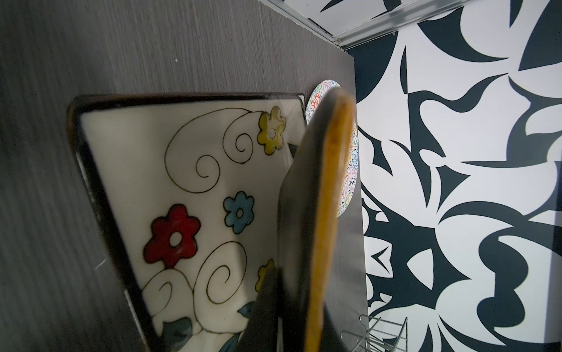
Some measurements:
depth check: the point at x=260, y=129 vs the point at x=84, y=225, which is farther Answer: The point at x=260, y=129
the camera and the point at x=300, y=79 more than 60 centimetres apart? Answer: No
The point at x=387, y=42 farther than the point at x=230, y=207 by? Answer: 32.0 centimetres
